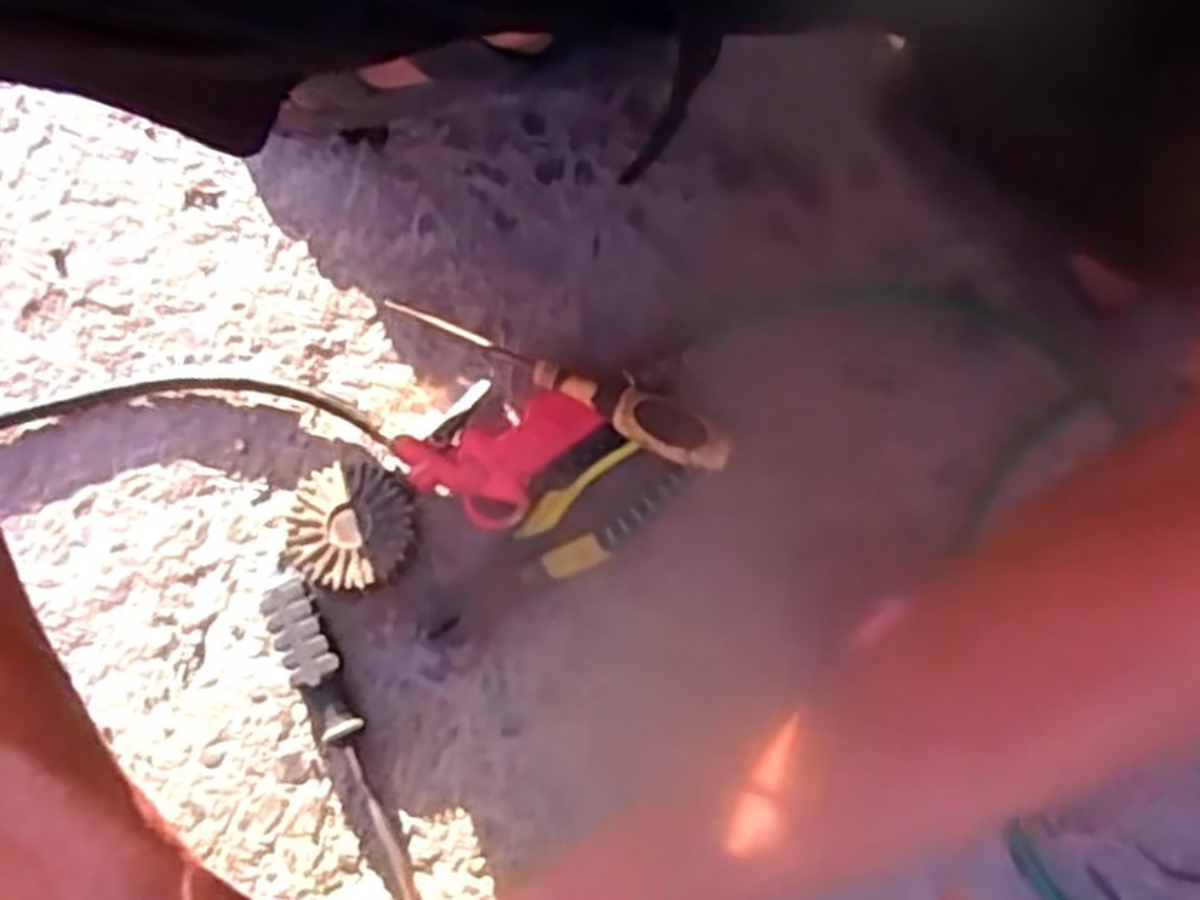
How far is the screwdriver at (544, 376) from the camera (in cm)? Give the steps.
Edges: (384, 299), (704, 470)
Physical span parallel to the image plane ~ 20.5 cm
Span in pixels = sqrt((704 - 384)**2 + (470 - 299)**2) = 363 px
Focal length ~ 1100 px
Depth = focal length * physical span / span in pixels = 1100 * 20.5 / 363 = 62.1 cm
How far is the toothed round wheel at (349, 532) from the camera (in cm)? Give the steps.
Edges: (286, 524), (418, 524)
Physical span parallel to the image plane ~ 7.3 cm
Span in pixels = 418 - 286 = 132 px
Depth = focal length * physical span / span in pixels = 1100 * 7.3 / 132 = 60.8 cm
